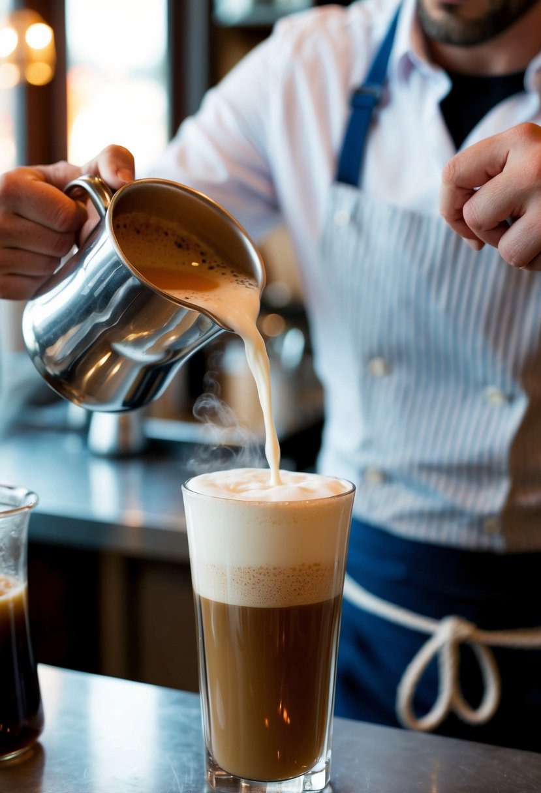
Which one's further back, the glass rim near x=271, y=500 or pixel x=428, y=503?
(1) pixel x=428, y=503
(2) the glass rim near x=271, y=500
1
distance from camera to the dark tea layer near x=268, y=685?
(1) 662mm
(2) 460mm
1
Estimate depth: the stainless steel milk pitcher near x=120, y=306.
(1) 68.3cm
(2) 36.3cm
1
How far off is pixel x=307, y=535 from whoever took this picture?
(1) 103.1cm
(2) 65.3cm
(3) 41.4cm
2
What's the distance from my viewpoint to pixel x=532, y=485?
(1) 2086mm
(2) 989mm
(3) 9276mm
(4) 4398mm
2
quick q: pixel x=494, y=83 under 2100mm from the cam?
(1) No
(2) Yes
2
